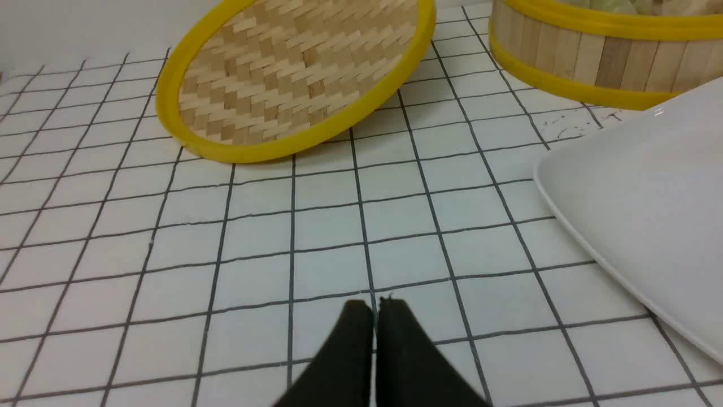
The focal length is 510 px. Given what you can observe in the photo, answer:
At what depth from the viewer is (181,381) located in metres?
0.27

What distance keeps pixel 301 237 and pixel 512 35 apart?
0.26 meters

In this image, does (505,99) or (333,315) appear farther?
(505,99)

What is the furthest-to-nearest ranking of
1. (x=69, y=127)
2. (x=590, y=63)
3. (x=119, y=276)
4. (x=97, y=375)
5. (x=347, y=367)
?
(x=69, y=127), (x=590, y=63), (x=119, y=276), (x=97, y=375), (x=347, y=367)

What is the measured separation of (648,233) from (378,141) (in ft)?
0.66

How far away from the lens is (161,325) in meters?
0.29

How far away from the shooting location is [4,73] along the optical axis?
0.58 metres

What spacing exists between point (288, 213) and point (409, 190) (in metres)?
0.09

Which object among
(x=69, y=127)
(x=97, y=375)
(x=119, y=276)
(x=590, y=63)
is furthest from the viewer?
(x=69, y=127)

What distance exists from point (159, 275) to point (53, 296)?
0.07 metres

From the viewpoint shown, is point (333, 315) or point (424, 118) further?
point (424, 118)

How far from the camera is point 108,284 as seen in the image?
12.63 inches

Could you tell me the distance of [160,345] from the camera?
283 mm

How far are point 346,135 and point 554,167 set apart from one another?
164 millimetres

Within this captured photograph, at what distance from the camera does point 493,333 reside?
10.56 inches

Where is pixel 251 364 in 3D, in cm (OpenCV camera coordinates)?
(-5.9, 8.1, 26.8)

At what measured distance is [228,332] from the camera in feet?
0.93

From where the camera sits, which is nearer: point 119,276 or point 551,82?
point 119,276

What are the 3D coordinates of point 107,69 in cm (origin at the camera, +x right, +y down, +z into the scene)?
(-28.0, -15.4, 56.0)

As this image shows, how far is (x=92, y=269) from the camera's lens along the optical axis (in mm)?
331

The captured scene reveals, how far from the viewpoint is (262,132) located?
0.41 metres

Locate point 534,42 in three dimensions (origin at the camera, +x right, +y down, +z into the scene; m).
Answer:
(0.141, -0.138, 0.423)

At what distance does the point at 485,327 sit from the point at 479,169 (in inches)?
5.37
